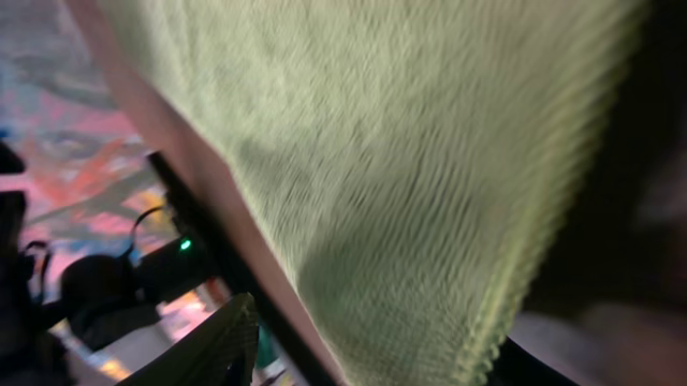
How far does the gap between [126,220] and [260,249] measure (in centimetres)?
125.4

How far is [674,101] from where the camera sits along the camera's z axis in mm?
42

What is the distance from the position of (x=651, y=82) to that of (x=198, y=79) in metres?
0.17

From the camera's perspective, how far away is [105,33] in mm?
386

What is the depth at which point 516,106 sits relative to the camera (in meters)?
0.06

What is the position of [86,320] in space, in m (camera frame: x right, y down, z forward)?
(-0.238, 0.121, 0.323)

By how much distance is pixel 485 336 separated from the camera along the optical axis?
0.07m

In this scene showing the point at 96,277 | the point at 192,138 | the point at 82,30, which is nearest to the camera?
the point at 192,138

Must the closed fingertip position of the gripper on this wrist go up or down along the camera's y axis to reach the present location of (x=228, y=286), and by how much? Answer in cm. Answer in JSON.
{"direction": "down", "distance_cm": 6.4}

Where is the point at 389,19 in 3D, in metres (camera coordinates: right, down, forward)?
(0.010, -0.034, 0.068)

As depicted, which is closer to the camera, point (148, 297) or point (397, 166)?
point (397, 166)

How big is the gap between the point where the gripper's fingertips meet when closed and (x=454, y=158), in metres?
0.05

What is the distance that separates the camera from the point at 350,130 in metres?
0.10

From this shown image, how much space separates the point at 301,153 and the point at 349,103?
3.4 centimetres

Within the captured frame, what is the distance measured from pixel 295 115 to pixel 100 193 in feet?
4.32

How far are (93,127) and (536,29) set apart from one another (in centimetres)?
125.7

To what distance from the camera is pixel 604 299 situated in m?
0.06

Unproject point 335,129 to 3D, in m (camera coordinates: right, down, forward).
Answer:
(-0.001, -0.018, 0.100)

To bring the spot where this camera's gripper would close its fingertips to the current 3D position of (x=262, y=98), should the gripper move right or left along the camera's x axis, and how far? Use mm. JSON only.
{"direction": "left", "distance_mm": 28}

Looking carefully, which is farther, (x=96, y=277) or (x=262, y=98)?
(x=96, y=277)

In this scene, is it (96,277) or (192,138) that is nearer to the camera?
(192,138)

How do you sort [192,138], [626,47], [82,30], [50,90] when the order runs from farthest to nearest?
1. [50,90]
2. [82,30]
3. [192,138]
4. [626,47]

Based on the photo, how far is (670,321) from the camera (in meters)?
0.05

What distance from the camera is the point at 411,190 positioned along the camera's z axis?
0.259 ft

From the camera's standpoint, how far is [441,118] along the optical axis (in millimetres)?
68

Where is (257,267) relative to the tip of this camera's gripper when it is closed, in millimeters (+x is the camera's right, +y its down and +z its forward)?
(-77, 36, 228)

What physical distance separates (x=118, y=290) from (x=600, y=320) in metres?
0.40
